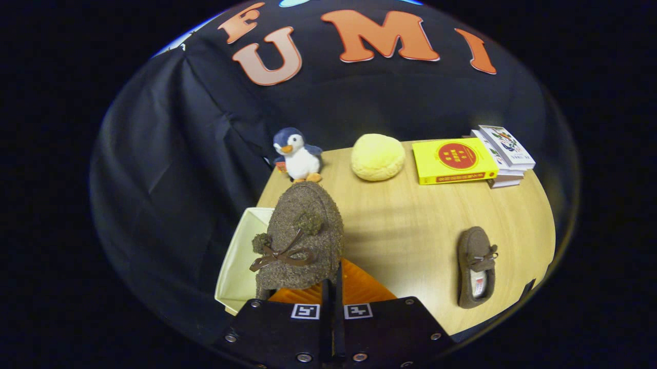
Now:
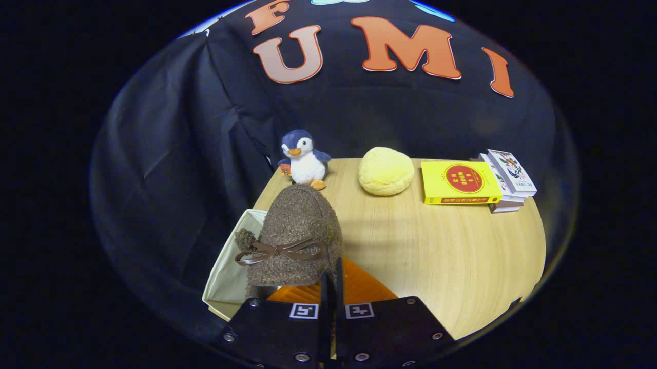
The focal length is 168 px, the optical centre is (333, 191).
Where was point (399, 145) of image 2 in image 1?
[389, 130]
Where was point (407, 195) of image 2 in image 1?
[401, 178]
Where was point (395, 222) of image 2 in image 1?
[392, 205]
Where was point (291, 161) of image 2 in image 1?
[285, 158]
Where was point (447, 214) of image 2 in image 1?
[444, 193]
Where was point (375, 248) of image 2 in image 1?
[375, 233]
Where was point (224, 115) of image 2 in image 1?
[216, 123]
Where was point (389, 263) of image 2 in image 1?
[390, 247]
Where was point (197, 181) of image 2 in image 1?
[201, 189]
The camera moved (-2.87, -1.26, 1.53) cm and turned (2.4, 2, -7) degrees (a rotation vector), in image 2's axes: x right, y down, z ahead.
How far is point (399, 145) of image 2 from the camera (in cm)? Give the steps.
Match in image 1: (389, 130)
Lens distortion: too large to triangulate
Depth by eye ≈ 60.7 cm
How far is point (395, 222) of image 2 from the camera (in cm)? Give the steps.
Match in image 1: (392, 205)
Lens distortion: too large to triangulate
Depth by eye ≈ 42.3 cm
